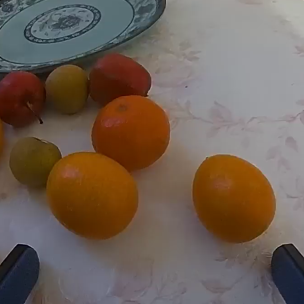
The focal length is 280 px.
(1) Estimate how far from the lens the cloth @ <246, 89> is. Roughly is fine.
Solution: 7in
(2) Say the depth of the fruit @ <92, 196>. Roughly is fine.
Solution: 4in
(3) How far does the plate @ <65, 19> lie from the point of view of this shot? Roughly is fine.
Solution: 8in
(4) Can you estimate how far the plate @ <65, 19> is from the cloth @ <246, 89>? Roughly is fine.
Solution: 7in
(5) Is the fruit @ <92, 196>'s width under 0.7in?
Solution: No
